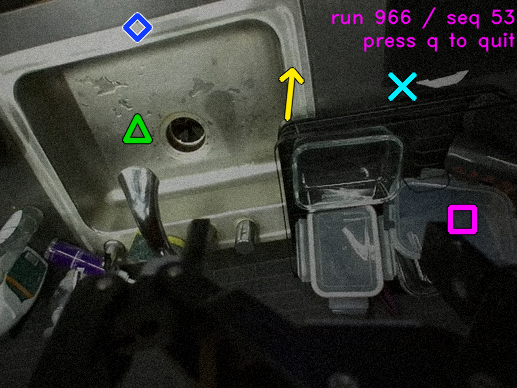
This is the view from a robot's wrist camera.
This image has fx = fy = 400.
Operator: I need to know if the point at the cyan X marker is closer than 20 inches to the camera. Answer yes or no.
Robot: No
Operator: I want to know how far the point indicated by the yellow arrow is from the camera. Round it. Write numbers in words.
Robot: Twenty-six inches
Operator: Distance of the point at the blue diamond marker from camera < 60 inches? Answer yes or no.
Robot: Yes
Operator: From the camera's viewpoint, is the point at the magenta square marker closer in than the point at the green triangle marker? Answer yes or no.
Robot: Yes
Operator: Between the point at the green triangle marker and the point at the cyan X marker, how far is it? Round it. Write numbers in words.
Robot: Twenty-one inches
